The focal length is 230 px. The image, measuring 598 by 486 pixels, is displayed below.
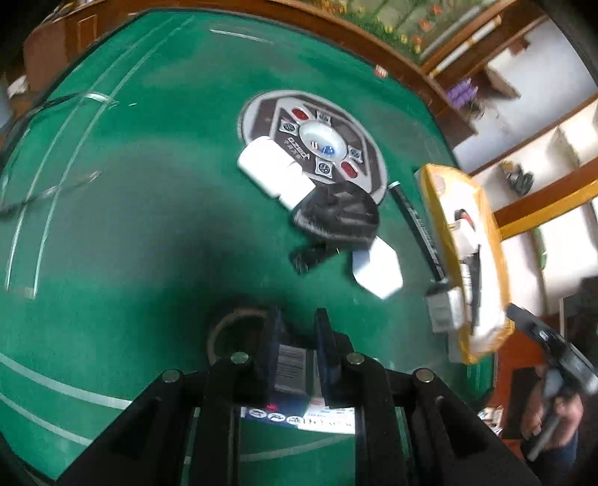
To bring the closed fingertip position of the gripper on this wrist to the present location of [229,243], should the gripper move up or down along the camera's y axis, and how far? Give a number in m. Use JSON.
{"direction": "up", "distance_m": 0.041}

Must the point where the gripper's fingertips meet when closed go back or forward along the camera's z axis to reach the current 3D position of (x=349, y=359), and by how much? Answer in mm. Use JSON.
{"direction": "back", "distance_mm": 50}

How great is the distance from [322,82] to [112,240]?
36.5 centimetres

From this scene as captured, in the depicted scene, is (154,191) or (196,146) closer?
(154,191)

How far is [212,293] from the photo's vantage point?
0.500 ft

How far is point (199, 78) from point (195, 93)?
36 mm

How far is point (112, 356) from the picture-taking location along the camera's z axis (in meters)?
0.107

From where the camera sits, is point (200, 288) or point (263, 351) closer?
point (263, 351)

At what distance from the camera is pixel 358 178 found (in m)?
0.251

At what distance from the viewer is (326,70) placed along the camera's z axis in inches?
12.74

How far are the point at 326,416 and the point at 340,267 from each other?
5.12 inches

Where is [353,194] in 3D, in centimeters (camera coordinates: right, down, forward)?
(4.8, -5.0, 18.8)

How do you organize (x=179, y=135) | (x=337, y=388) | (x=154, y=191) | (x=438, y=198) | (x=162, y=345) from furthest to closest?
(x=438, y=198)
(x=179, y=135)
(x=154, y=191)
(x=162, y=345)
(x=337, y=388)

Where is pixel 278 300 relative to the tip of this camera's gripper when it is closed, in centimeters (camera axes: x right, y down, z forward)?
(-1.4, 0.1, 4.1)

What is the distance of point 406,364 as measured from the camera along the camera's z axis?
0.682 feet

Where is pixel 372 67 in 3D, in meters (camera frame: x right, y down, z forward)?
(0.199, -0.488, 0.436)

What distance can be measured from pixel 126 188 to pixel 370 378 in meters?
0.201

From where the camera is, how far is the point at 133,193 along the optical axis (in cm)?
14.3

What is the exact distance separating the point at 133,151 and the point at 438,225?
36.5 cm

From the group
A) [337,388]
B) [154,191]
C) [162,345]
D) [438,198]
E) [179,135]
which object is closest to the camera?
[337,388]

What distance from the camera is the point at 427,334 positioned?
23.4 centimetres

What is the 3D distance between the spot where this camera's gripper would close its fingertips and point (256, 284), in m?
0.049

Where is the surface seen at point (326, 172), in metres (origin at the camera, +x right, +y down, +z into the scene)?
(0.031, -0.084, 0.232)

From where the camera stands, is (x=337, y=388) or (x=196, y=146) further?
(x=196, y=146)

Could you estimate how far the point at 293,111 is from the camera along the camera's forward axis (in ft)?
0.797

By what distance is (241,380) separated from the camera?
0.072 meters

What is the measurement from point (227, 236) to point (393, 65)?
4.661 feet
